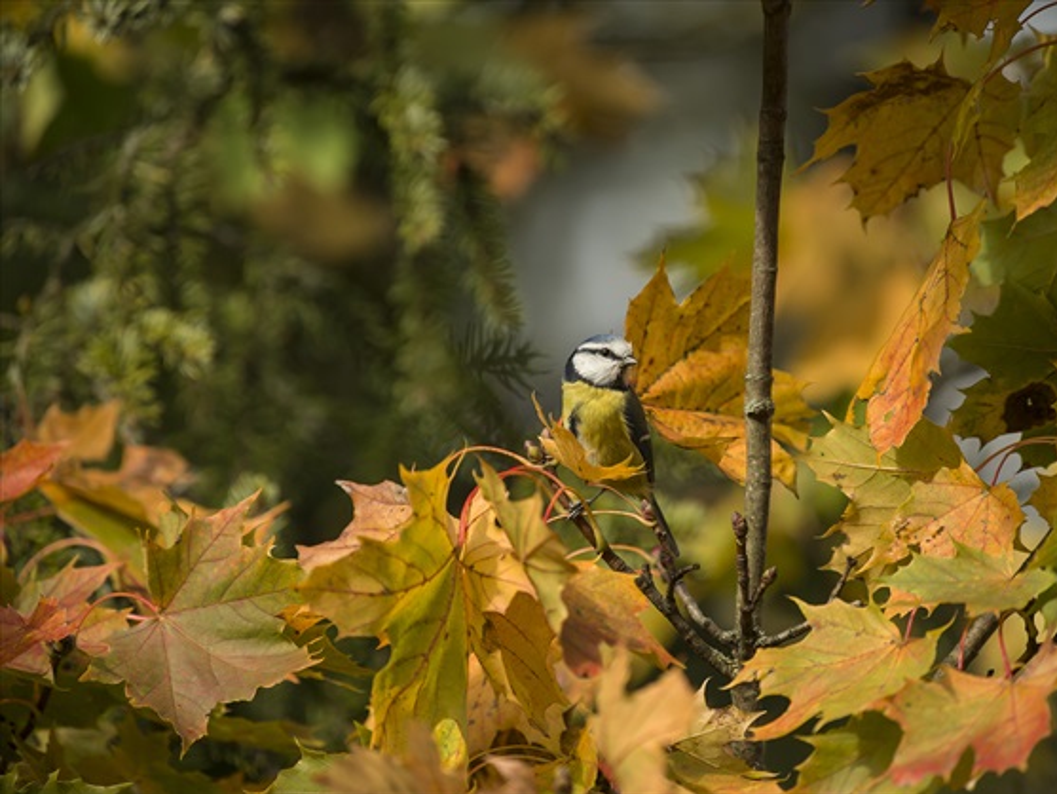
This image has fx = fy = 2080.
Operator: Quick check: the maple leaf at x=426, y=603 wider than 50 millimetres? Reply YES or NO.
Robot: YES
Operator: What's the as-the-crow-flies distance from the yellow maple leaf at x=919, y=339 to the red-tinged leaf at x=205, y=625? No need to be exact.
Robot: 316 millimetres
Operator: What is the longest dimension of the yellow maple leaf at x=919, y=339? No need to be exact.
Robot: 108 millimetres
